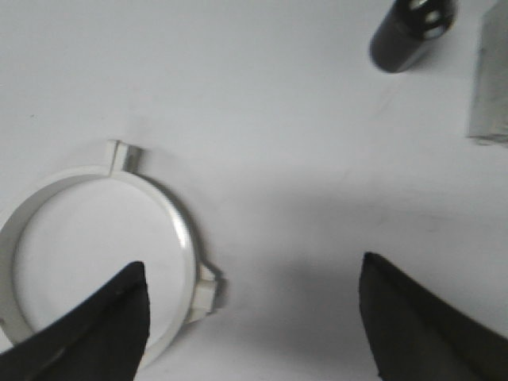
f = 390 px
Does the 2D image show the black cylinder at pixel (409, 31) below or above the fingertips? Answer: above
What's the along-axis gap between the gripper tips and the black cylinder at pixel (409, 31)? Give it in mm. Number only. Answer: 104
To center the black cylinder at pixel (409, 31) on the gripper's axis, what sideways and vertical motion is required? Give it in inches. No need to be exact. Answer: right by 3, up by 3
